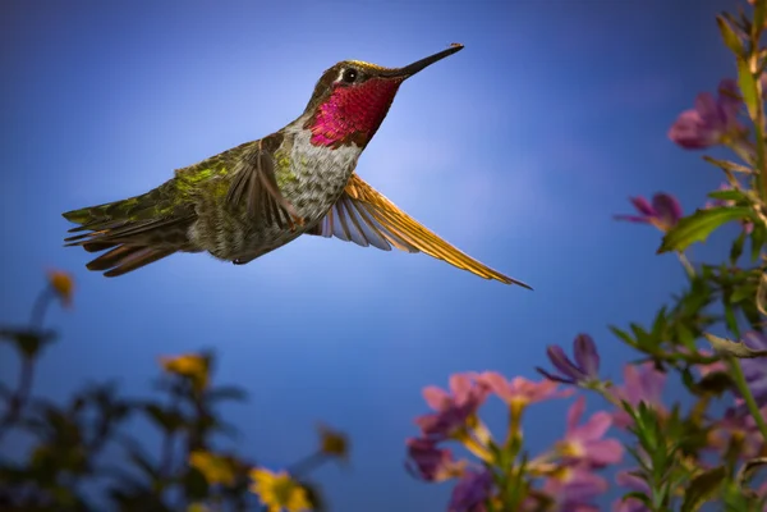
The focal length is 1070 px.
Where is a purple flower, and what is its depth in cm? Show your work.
Position in the image: (522, 389)
Opposite edges: (480, 379), (572, 393)
Size in the image = √((572 − 480)² + (393 − 379)²) = 93 px
Real size ≈ 2.5 cm
Depth = focal length × real size / size in the image = 1070 × 2.5 / 93 = 28.8 cm
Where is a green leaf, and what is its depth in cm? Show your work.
Position in the image: (699, 227)
Opposite edges: (658, 248), (747, 208)
Size in the image = √((747 − 658)² + (248 − 208)²) = 98 px
Real size ≈ 2.2 cm
Depth = focal length × real size / size in the image = 1070 × 2.2 / 98 = 24.0 cm
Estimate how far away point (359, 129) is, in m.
0.222
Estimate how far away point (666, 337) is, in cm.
26.4
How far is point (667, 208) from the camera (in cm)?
29.4
